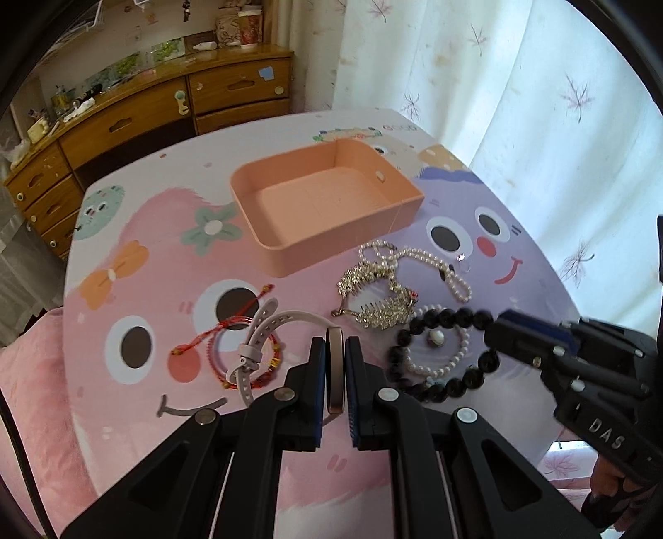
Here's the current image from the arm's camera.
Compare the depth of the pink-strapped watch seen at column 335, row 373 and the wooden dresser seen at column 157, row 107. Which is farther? Looks like the wooden dresser.
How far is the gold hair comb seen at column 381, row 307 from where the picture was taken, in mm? Its depth is about 232 mm.
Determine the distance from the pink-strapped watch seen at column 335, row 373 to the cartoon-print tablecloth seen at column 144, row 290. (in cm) Somewhere around 22.5 cm.
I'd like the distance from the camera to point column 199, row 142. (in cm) Somewhere near 34.6 cm.
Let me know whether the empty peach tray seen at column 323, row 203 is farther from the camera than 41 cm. No
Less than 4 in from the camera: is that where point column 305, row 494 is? No
